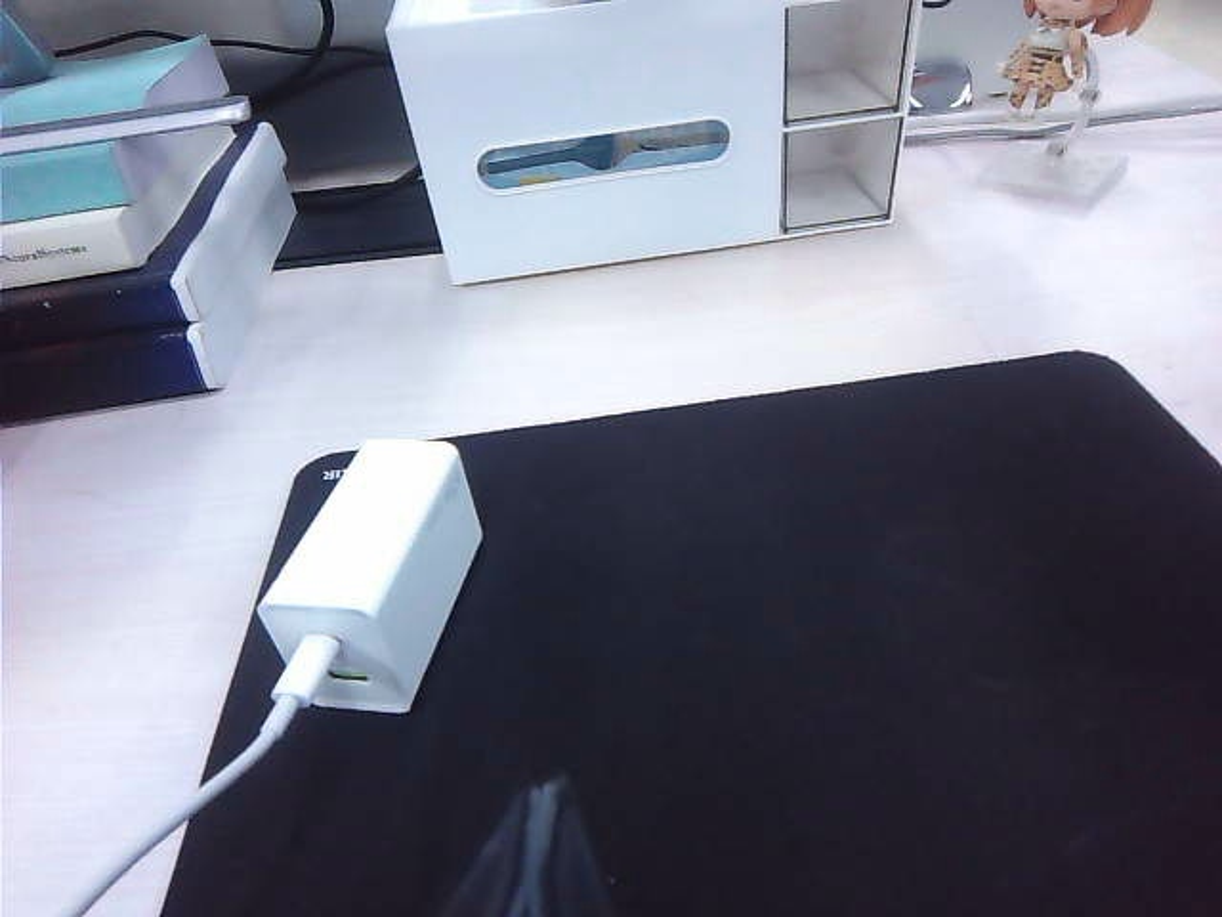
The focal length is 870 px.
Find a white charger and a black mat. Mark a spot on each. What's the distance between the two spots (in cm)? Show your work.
White charger: pixel (373, 575), depth ≈ 22.8 cm
Black mat: pixel (860, 633), depth ≈ 24.6 cm
Difference across the image ≈ 13.4 cm
Depth difference = 24.6 - 22.8 = 1.8 cm
Total distance = √(difference across the image² + depth difference²) = √(13.4² + 1.8²) = 13.5 cm
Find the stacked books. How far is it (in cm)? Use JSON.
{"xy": [115, 251], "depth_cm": 37.5}
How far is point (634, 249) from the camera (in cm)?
44.2
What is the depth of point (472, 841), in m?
0.209
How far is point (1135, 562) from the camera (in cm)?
25.7
